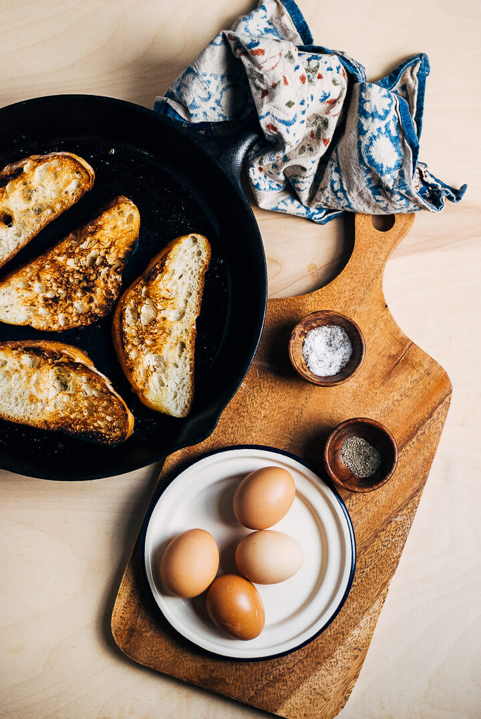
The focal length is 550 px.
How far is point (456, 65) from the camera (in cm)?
50.7
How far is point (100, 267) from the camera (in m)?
0.477
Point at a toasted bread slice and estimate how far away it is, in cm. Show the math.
Location: (164, 325)
Edges: (151, 407), (178, 238)
Span in pixels = √((178 - 151)² + (407 - 238)²) = 171 px
Real span ≈ 14.8 cm
Depth = focal length × real span / span in pixels = 550 × 14.8 / 171 = 47.6 cm
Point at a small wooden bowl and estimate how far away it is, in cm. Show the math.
Location: (319, 323)
Edges: (290, 339), (364, 355)
Span in pixels = √((364 - 290)² + (355 - 339)²) = 76 px
Real span ≈ 6.3 cm
Depth = focal length × real span / span in pixels = 550 × 6.3 / 76 = 45.6 cm
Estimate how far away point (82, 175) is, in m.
0.474
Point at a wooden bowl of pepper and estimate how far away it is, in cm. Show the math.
Location: (360, 454)
Edges: (345, 488), (375, 419)
Span in pixels = √((375 - 345)² + (488 - 419)²) = 75 px
Real span ≈ 6.2 cm
Depth = focal length × real span / span in pixels = 550 × 6.2 / 75 = 45.5 cm
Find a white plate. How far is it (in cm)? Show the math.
Location: (218, 519)
Edges: (170, 483), (334, 614)
Span in pixels = √((334 - 170)² + (614 - 483)²) = 210 px
Real span ≈ 17.6 cm
Depth = focal length × real span / span in pixels = 550 × 17.6 / 210 = 46.1 cm
